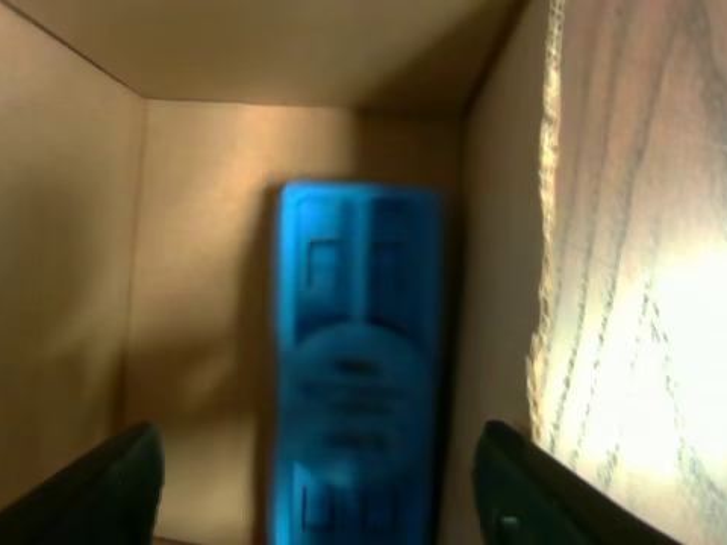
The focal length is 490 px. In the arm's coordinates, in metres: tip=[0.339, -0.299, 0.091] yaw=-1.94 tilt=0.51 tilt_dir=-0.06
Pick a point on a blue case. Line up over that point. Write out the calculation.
Blue case: at (359, 229)
Spot straight below the gripper: (343, 384)
Offset right in the picture: about 0.005 m
Offset up in the picture: about 0.050 m
Picture right, in the arm's axes = (cos(yaw), sin(yaw)) = (cos(-1.94), sin(-1.94)) = (-0.361, -0.933)
Picture up, in the arm's axes = (-sin(yaw), cos(yaw)) = (0.933, -0.361)
Move = offset right * picture right + offset up * picture up = 0.005 * (-0.361, -0.933) + 0.050 * (0.933, -0.361) = (0.045, -0.023) m
New position = tip + move = (0.339, -0.299) + (0.045, -0.023) = (0.384, -0.322) m
Length of the move = sqrt(0.045^2 + (-0.023)^2) = 0.051 m
Lined up to begin with (within 0.02 m)? 0.051 >= 0.02, so no
